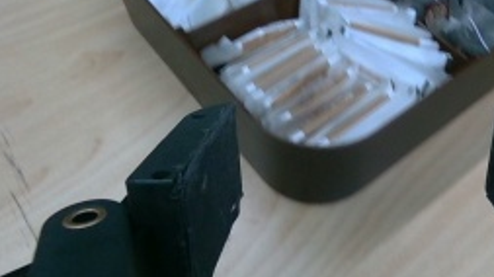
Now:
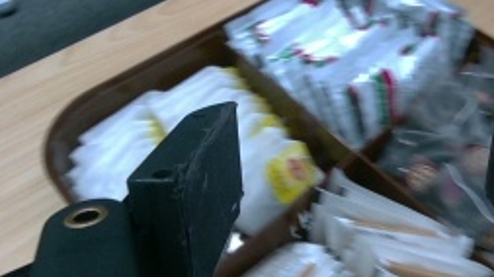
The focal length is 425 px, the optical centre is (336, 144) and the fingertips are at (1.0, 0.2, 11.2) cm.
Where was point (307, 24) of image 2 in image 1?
out of view
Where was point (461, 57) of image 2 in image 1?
out of view
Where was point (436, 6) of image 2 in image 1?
out of view
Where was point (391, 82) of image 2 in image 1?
out of view
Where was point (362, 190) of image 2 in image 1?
out of view
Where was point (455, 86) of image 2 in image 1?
out of view
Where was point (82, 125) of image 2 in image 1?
out of view
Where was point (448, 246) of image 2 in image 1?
[399, 18]
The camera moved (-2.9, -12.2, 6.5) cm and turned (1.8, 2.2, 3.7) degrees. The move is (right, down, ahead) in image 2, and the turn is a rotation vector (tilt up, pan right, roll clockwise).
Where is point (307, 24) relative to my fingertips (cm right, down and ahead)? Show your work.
In image 1: out of view, so can't triangulate
Depth ≈ 28.9 cm
Right of the camera = (x − centre x) × depth / focal length = (307 − 336) × 28.9 / 425 = -2.0 cm
Down from the camera = (y − centre y) × depth / focal length = (24 − 144) × 28.9 / 425 = -8.2 cm
From the fingertips = (right, down, depth) − fingertips = (-2.0, -8.2, 28.9) − (1.0, 0.2, 11.2) = (-3.0, -8.4, 17.7) cm
Between the fingers? no
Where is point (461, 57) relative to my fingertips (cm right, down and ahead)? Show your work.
In image 1: out of view, so can't triangulate
Depth ≈ 28.4 cm
Right of the camera = (x − centre x) × depth / focal length = (461 − 336) × 28.4 / 425 = 8.4 cm
Down from the camera = (y − centre y) × depth / focal length = (57 − 144) × 28.4 / 425 = -5.8 cm
From the fingertips = (right, down, depth) − fingertips = (8.4, -5.8, 28.4) − (1.0, 0.2, 11.2) = (7.4, -6.0, 17.2) cm
Between the fingers? no
